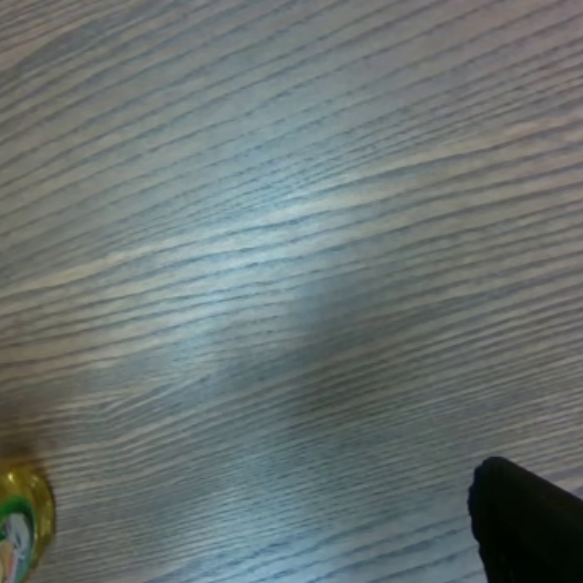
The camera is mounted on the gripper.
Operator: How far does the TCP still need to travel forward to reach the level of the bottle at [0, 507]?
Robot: 10.5cm.
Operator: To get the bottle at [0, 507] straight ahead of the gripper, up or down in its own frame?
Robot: Down.
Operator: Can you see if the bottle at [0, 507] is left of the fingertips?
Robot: Yep.
